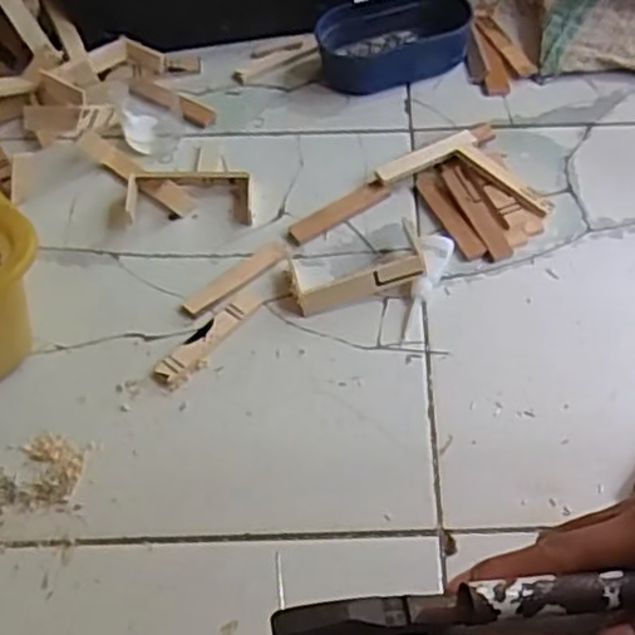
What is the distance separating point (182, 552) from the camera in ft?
1.735

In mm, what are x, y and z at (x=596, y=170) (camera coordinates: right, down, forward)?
(254, -132, 714)

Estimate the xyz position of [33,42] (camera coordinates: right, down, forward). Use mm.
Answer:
(-259, -251, 778)

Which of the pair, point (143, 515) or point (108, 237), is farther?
point (108, 237)

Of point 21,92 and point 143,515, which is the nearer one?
point 143,515

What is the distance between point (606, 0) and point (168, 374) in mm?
591

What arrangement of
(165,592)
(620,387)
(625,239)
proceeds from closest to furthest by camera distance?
1. (165,592)
2. (620,387)
3. (625,239)

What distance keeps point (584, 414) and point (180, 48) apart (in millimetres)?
564

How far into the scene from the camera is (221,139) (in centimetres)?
76.1

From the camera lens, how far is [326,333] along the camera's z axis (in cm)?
62.8

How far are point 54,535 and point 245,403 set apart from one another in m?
0.156

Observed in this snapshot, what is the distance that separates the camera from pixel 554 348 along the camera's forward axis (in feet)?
2.002

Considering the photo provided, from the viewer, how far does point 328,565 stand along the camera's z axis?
1.713 feet

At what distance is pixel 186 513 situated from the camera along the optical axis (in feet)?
1.784

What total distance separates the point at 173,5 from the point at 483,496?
0.569 meters

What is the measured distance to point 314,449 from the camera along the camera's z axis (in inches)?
22.51

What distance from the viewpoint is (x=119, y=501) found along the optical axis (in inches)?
21.74

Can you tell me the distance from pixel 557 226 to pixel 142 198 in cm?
35.8

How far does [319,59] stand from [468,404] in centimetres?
40.6

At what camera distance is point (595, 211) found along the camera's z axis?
2.249ft

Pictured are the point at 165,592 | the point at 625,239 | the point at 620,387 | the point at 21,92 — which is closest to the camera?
the point at 165,592

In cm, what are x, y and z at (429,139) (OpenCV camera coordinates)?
(10.6, -16.3, 74.6)

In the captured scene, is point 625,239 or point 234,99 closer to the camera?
point 625,239
